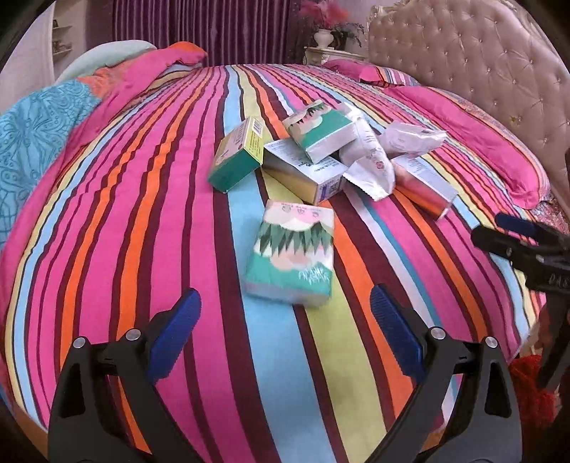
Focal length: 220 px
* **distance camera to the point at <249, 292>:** 13.1 cm.
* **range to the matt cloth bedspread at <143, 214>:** 17.7 cm.
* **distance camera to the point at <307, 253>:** 13.3 cm.
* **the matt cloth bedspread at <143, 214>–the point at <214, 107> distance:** 29.9 cm.
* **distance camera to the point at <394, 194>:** 22.3 cm.
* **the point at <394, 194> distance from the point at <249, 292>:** 19.0 cm.
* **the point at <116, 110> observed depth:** 35.7 cm.
